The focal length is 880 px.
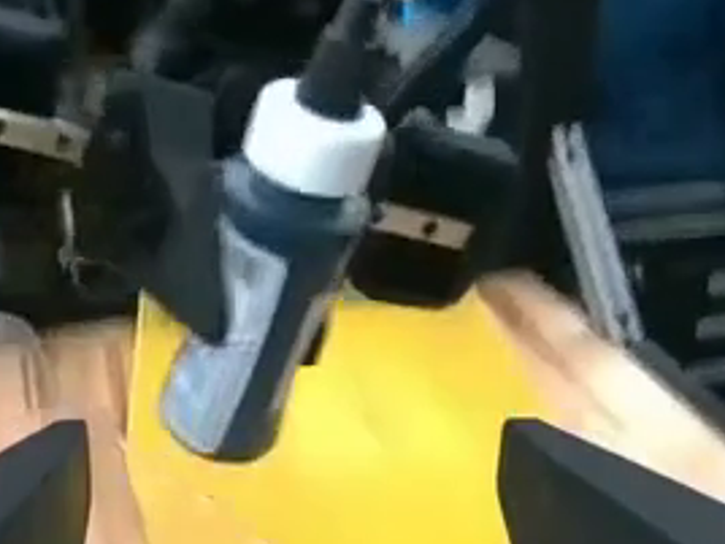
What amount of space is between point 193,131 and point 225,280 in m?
0.058

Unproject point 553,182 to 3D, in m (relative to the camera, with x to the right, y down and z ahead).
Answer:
(0.127, -0.061, 0.628)

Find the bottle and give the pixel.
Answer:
(269,263)

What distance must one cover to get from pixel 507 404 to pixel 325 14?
0.938 ft

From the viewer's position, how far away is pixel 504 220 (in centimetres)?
29.4

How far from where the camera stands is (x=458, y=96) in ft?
1.942

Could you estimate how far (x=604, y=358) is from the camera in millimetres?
564

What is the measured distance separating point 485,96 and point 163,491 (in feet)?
1.114

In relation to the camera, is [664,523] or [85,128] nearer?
[664,523]

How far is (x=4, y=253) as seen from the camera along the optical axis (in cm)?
54.9

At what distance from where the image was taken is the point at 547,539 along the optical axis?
0.322 ft

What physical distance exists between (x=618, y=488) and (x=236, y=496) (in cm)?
34.3

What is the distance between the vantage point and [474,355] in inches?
20.80

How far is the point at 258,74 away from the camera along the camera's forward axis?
270mm

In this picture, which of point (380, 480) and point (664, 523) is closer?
point (664, 523)

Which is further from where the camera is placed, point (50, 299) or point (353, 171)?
point (50, 299)

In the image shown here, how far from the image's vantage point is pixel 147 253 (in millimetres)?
223

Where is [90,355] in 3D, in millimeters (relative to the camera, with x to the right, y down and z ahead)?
(-169, 52, 526)
